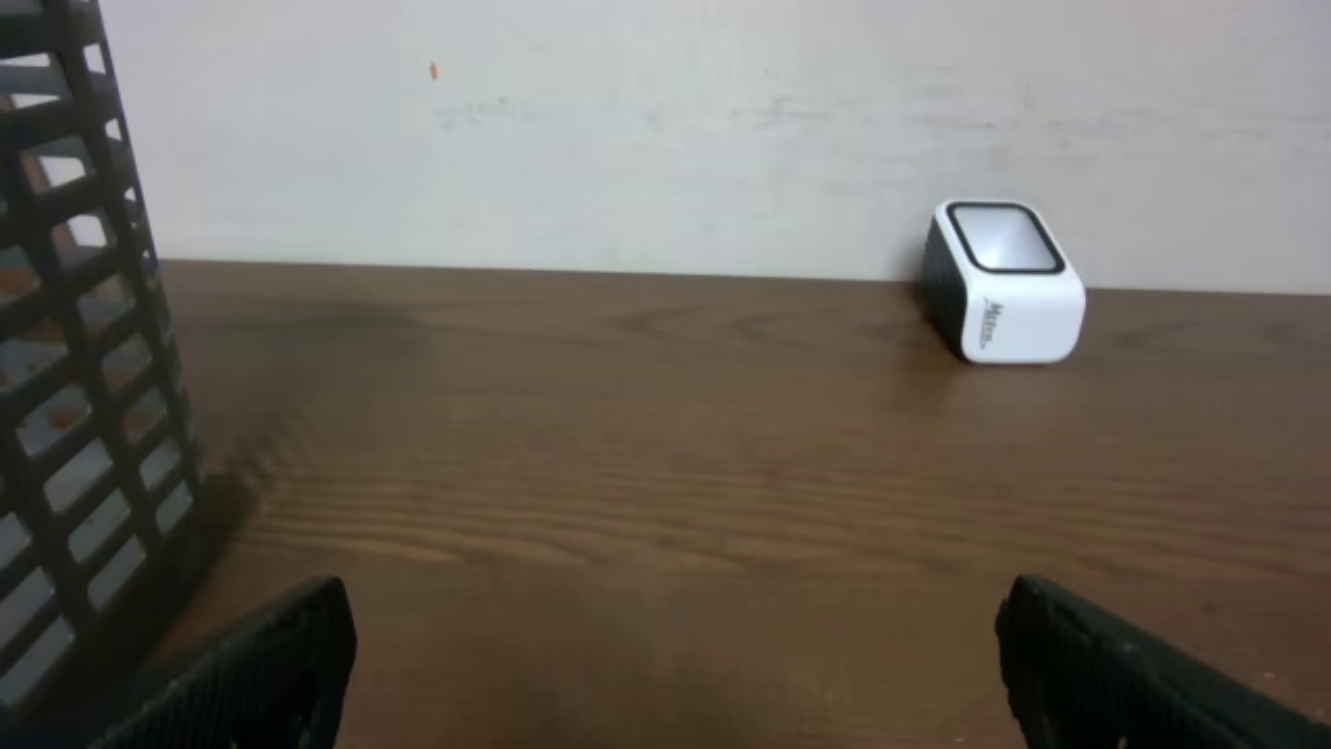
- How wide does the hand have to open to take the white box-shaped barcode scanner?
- About 116 millimetres.
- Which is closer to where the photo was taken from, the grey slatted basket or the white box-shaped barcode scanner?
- The grey slatted basket.
